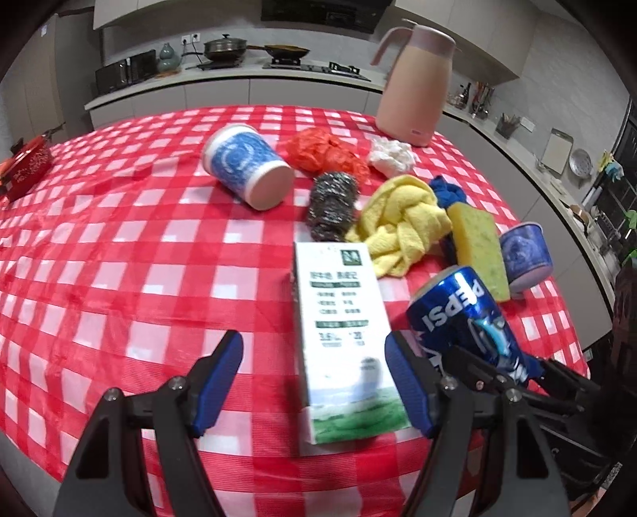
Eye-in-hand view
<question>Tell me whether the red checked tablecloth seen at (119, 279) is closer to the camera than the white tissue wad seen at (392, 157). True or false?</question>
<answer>True</answer>
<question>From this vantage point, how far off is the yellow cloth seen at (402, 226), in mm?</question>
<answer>Approximately 207 mm</answer>
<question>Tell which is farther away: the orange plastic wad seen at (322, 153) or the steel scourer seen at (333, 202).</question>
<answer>The orange plastic wad</answer>
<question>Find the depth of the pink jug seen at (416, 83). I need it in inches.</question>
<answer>Approximately 13.2 in</answer>
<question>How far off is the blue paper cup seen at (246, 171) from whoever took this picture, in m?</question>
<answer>Approximately 0.202 m</answer>
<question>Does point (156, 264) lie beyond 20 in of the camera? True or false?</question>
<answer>False</answer>
